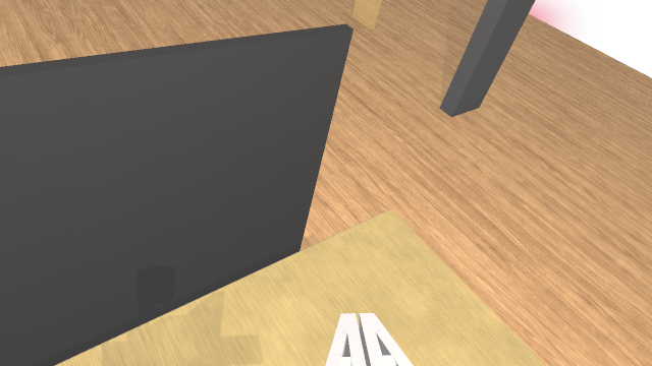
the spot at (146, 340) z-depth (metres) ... 0.49
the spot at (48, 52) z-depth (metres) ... 2.25
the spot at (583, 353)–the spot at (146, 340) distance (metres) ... 1.62
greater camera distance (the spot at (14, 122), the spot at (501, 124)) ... spot at (501, 124)
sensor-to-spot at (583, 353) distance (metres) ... 1.54
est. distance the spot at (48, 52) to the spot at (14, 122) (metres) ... 2.22
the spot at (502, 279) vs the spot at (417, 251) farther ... spot at (502, 279)
